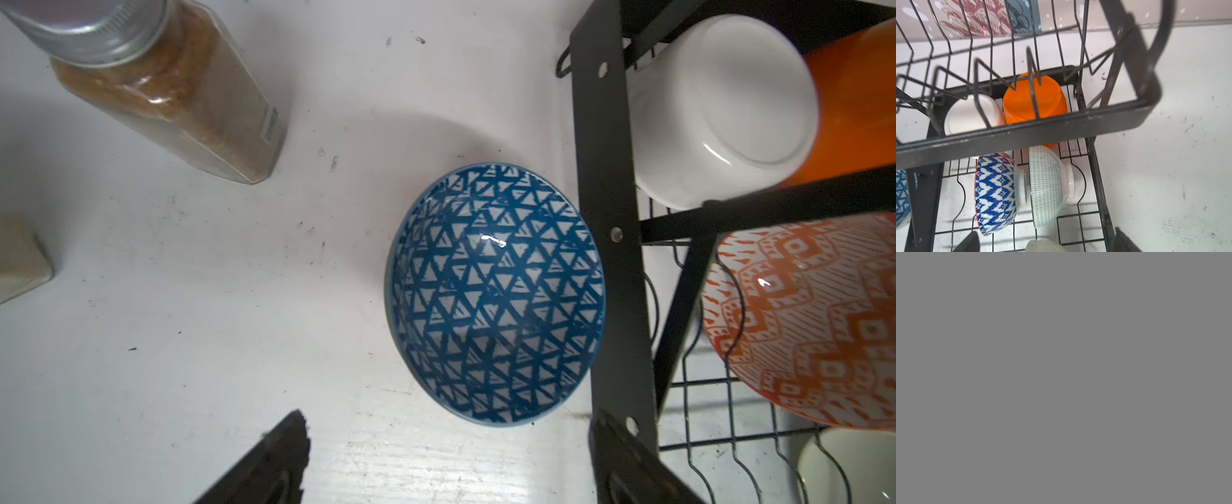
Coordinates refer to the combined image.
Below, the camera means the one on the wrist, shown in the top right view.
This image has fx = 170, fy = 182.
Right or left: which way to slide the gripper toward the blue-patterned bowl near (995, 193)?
left
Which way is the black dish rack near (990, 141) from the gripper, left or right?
left
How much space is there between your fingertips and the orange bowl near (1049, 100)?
19.1 centimeters
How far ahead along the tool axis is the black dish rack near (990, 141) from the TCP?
0.8 centimeters
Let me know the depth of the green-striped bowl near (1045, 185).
19.8 centimeters
